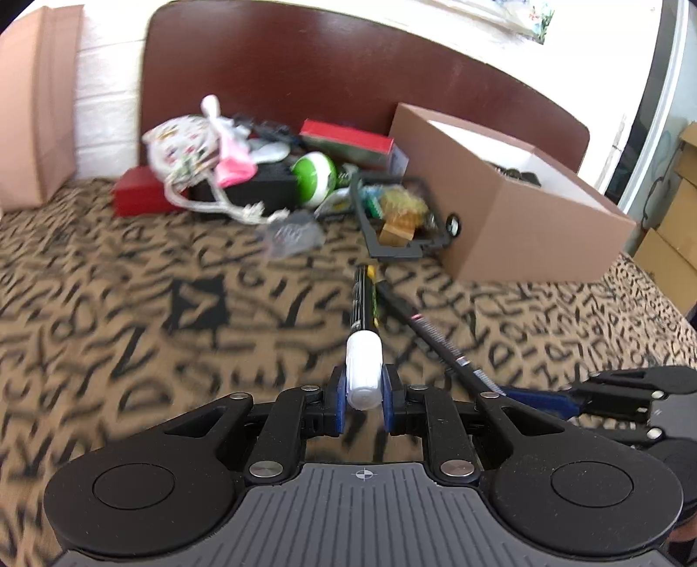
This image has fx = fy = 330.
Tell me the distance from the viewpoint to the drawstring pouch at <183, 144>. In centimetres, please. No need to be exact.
24 cm from the camera.
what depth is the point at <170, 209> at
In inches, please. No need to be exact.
It's about 11 in away.
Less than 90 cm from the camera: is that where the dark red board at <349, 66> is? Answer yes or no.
Yes
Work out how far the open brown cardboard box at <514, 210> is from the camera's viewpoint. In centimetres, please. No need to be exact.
Looks like 26 cm.
